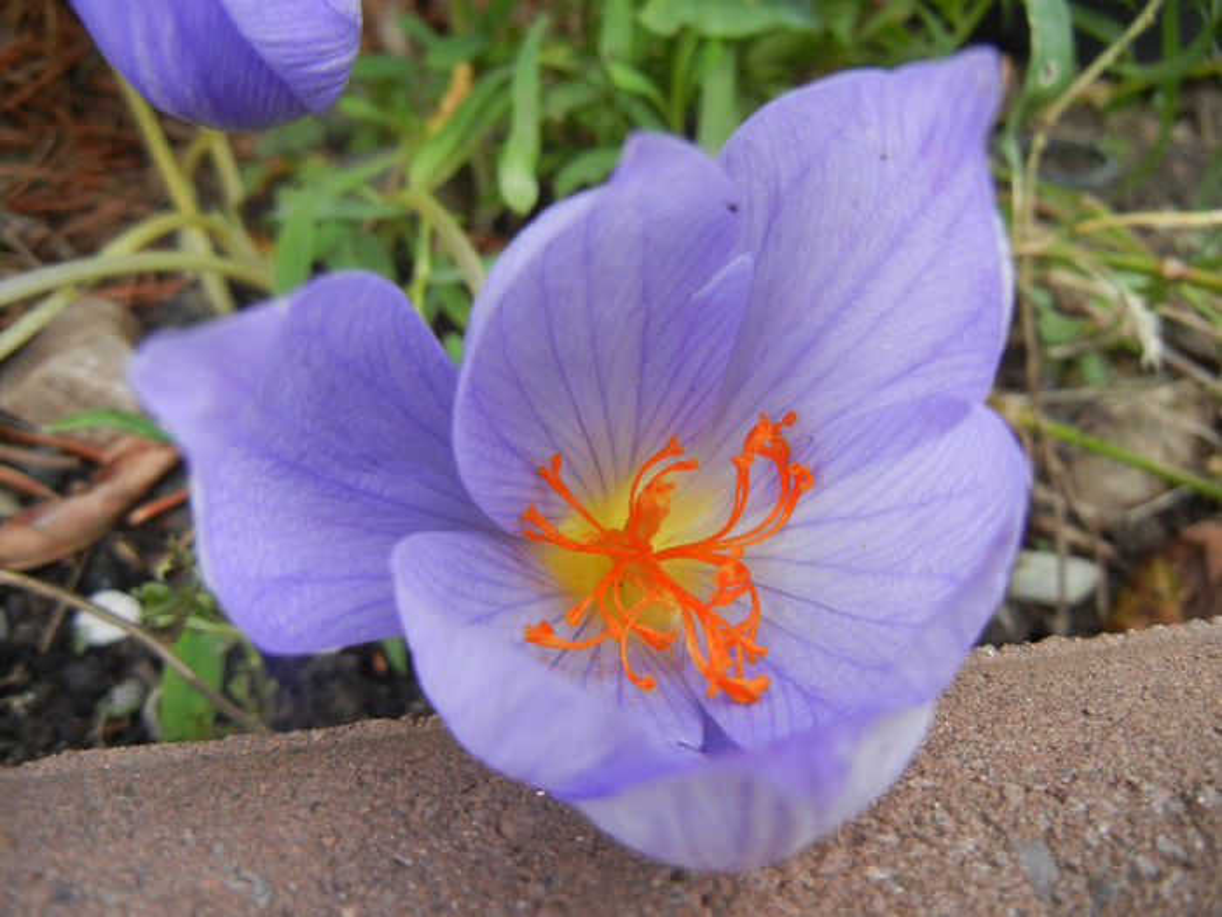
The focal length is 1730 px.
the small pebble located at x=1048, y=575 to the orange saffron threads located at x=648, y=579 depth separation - 5 cm
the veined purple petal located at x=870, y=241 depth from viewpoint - 13 cm
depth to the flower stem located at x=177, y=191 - 20 cm
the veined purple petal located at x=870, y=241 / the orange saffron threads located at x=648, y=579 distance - 3 cm
